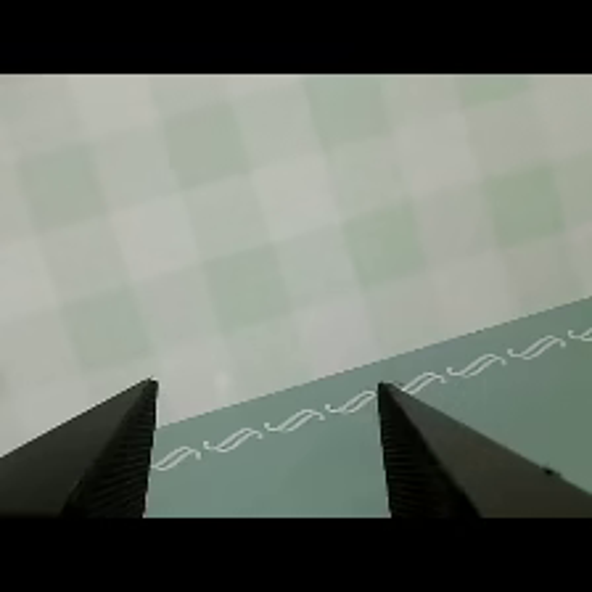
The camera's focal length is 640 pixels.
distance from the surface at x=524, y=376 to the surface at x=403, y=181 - 0.126 m
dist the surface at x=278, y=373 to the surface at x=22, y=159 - 0.174 m
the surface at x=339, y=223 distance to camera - 0.338 m
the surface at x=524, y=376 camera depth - 0.348 m
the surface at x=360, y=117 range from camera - 0.335 m
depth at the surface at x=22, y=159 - 0.327 m
